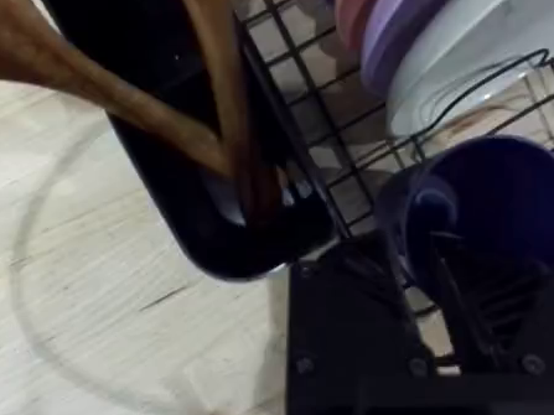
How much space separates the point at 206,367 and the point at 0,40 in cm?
22.6

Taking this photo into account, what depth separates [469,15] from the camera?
0.16 metres

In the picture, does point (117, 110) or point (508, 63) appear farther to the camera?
point (508, 63)

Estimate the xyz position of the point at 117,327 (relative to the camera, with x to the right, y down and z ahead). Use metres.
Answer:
(-0.099, 0.075, 0.285)

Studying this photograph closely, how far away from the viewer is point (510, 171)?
197mm

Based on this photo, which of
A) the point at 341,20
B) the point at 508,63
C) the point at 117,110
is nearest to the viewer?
the point at 117,110

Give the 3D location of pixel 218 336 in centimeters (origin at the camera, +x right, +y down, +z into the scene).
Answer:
(-3.7, 8.3, 29.1)

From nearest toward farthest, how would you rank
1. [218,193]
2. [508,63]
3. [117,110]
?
[117,110], [218,193], [508,63]

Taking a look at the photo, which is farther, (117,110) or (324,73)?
(324,73)

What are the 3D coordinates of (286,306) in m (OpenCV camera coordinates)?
(0.007, 0.065, 0.296)

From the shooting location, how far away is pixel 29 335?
0.28 meters

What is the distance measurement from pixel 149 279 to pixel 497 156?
0.21 metres

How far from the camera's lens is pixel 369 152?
0.971 ft

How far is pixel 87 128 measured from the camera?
283 millimetres

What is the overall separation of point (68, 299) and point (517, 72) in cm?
31.9

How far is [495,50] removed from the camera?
256 millimetres

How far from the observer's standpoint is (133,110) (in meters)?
0.16

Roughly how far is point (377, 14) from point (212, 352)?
0.715 feet

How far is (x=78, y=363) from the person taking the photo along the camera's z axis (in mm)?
282

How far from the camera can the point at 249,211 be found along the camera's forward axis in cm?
22.3

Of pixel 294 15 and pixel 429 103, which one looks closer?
pixel 429 103

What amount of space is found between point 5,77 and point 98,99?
26 mm

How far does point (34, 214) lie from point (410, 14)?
0.24 metres
